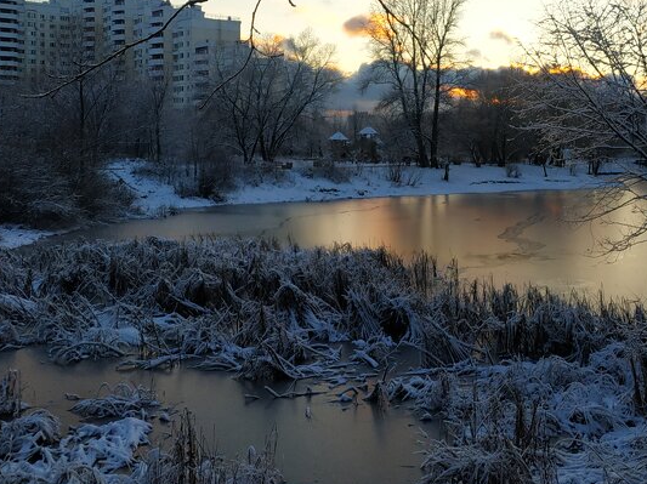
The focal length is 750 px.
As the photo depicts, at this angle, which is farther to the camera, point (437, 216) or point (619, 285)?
point (437, 216)

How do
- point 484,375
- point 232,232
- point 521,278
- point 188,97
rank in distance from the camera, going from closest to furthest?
point 484,375 → point 521,278 → point 232,232 → point 188,97

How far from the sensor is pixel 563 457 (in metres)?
6.21

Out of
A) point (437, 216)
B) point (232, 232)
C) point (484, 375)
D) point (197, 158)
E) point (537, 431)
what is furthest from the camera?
point (197, 158)

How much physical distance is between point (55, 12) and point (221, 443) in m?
75.6

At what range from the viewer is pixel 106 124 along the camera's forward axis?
1572 inches

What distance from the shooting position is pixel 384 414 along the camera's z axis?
313 inches

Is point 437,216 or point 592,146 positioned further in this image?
point 437,216

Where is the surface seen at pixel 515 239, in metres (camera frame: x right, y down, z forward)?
(5.14, -0.07, 19.87)

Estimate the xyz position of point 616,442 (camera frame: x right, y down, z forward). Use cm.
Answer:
(254, 173, 652)

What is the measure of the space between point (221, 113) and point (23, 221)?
2046 centimetres

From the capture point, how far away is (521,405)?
5.70 m

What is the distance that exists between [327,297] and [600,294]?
4124 millimetres

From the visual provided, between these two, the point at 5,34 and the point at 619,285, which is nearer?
the point at 619,285

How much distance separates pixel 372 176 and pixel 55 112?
1614 centimetres

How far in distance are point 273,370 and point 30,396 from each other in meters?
2.60

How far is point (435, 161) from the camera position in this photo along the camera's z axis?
44.2 metres

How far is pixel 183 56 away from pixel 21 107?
37252mm

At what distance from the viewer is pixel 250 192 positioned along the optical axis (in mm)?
36048

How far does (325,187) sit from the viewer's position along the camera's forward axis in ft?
123

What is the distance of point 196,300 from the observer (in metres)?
12.3

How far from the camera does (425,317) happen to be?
10.3 metres

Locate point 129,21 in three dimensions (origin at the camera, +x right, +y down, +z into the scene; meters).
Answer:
(-17.76, -20.43, 69.88)
